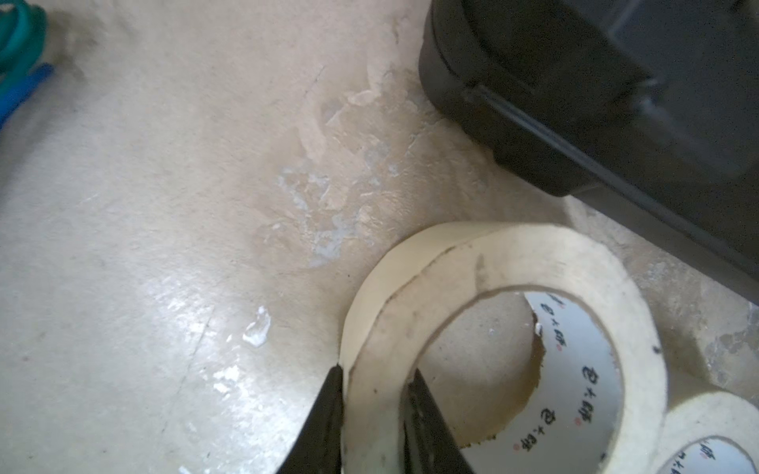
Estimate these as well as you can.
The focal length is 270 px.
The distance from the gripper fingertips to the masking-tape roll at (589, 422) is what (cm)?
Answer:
8.1 centimeters.
